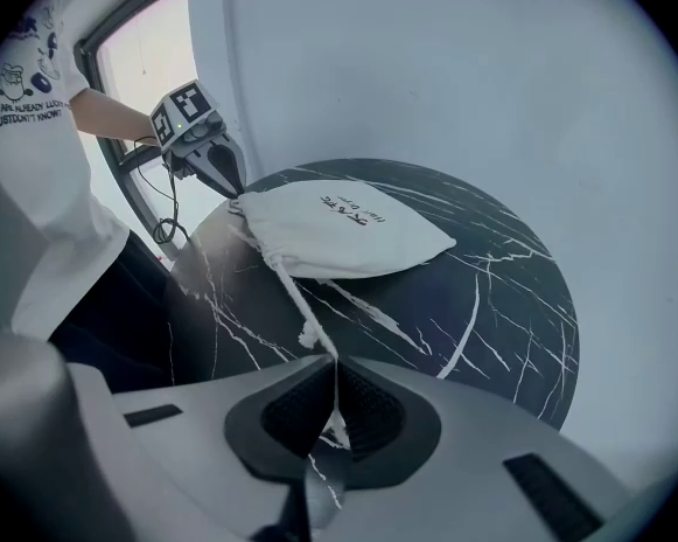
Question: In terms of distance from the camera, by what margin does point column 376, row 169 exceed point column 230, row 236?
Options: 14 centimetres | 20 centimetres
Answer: 20 centimetres

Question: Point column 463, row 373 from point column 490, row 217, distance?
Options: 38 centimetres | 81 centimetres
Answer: 38 centimetres

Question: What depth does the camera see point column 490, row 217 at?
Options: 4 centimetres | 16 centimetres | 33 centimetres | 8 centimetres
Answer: 33 centimetres

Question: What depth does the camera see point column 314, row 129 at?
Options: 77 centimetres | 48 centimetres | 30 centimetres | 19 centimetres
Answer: 48 centimetres

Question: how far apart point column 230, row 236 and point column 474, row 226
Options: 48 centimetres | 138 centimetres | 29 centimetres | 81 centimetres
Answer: 48 centimetres

